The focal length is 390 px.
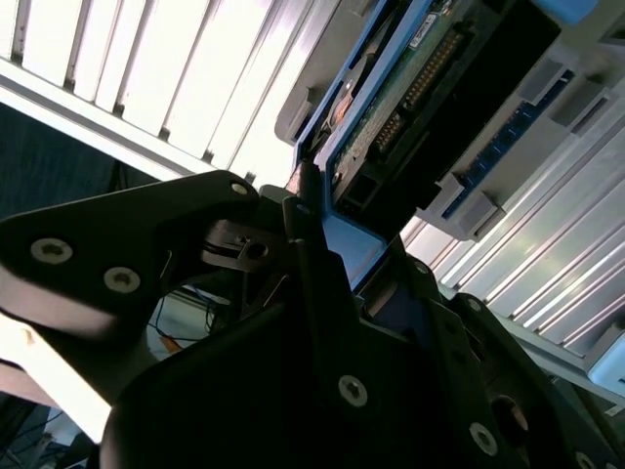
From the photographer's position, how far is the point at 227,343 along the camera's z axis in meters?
0.073

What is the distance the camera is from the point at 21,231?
71mm

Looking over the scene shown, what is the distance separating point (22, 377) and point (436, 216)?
299mm

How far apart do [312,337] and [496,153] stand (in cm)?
27.6

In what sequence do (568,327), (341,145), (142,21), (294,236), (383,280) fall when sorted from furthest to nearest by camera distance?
(568,327) → (142,21) → (341,145) → (383,280) → (294,236)

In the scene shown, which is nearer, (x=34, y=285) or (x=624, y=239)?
(x=34, y=285)

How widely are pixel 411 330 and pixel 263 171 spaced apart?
0.260 m

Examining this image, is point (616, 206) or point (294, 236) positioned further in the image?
point (616, 206)

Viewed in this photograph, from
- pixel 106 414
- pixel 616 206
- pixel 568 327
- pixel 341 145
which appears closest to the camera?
pixel 106 414

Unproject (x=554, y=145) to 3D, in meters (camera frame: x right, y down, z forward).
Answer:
(0.198, -0.070, 0.312)

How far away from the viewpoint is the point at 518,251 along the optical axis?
37.3 centimetres

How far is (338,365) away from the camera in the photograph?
0.070 metres

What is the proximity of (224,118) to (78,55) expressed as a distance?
0.388 feet

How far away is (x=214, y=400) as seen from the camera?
0.204ft

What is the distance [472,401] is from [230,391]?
0.048 meters

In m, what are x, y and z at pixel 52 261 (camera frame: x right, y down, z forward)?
(-0.046, 0.005, 0.069)

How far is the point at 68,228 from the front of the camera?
7.6cm

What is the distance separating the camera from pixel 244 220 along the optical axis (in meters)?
0.109

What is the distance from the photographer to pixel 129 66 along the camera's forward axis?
0.298 m

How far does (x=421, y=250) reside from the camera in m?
0.376

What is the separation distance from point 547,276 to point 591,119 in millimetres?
170

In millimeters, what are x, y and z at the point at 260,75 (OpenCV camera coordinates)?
(-40, -120, 299)

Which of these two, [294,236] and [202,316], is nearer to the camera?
[294,236]
